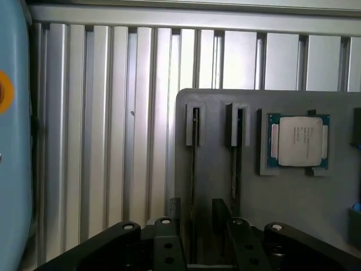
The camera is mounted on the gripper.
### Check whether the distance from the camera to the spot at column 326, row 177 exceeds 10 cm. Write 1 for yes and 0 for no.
1

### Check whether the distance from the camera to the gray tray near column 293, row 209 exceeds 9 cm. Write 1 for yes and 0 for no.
1

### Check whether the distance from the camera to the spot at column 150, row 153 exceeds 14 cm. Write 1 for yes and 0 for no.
1

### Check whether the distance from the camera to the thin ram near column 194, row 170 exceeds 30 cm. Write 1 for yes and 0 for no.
0

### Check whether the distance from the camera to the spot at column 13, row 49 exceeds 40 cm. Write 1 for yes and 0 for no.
0

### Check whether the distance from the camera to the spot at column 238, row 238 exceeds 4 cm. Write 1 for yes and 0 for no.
1

